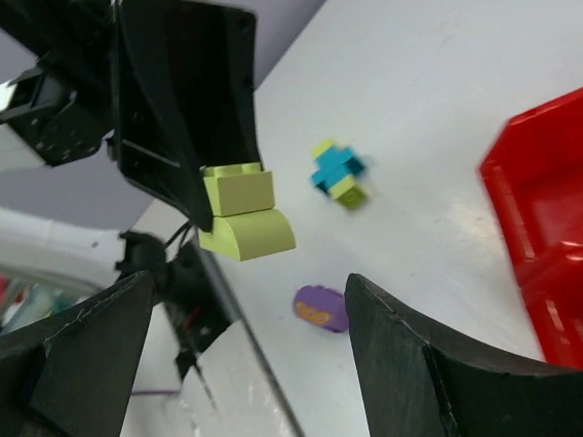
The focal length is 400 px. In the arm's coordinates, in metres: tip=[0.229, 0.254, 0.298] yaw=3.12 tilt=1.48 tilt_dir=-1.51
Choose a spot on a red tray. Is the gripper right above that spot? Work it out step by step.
Red tray: at (532, 170)
Going straight down, the gripper lands at: (492, 394)
Error right in the image ≈ 0.089 m
Error up in the image ≈ 0.172 m
Image right, in the arm's axes = (cos(yaw), sin(yaw)) = (cos(3.12), sin(3.12)) = (-1.000, 0.022)
Image up, in the arm's axes = (-sin(yaw), cos(yaw)) = (-0.022, -1.000)
Move = error right * image right + error up * image up = 0.089 * (-1.000, 0.022) + 0.172 * (-0.022, -1.000) = (-0.093, -0.170) m
Target = tip + move = (0.229, 0.254) + (-0.093, -0.170) = (0.136, 0.084) m
Distance to move = sqrt((-0.093)^2 + (-0.170)^2) = 0.194 m
Lined up (within 0.02 m)? 0.194 >= 0.02, so no
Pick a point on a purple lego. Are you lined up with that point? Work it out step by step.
Purple lego: at (319, 304)
Going straight down, the gripper lands at: (492, 394)
Error right in the image ≈ -0.136 m
Error up in the image ≈ 0.105 m
Image right, in the arm's axes = (cos(yaw), sin(yaw)) = (cos(3.12), sin(3.12)) = (-1.000, 0.022)
Image up, in the arm's axes = (-sin(yaw), cos(yaw)) = (-0.022, -1.000)
Move = error right * image right + error up * image up = -0.136 * (-1.000, 0.022) + 0.105 * (-0.022, -1.000) = (0.134, -0.108) m
Target = tip + move = (0.229, 0.254) + (0.134, -0.108) = (0.363, 0.146) m
Distance to move = sqrt(0.134^2 + (-0.108)^2) = 0.172 m
Lined up (within 0.02 m)? 0.172 >= 0.02, so no
